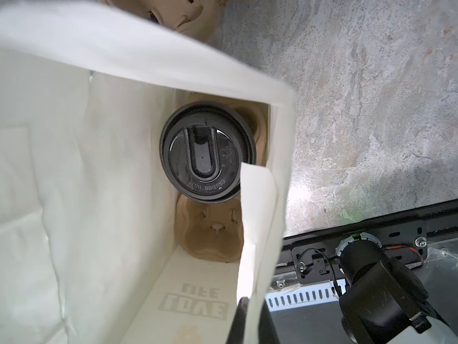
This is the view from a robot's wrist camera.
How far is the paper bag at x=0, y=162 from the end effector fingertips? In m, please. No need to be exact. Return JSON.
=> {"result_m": 0.12}
